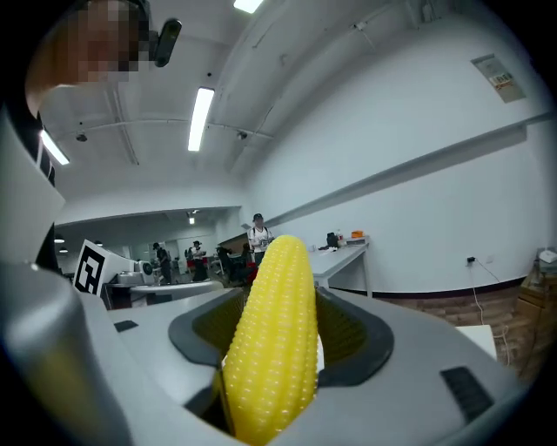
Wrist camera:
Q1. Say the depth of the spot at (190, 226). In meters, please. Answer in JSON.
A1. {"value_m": 5.43}

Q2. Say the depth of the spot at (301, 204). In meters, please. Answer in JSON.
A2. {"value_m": 2.12}

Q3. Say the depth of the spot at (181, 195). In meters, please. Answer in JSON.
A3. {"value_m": 2.71}

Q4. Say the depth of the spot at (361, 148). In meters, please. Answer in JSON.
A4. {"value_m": 1.26}

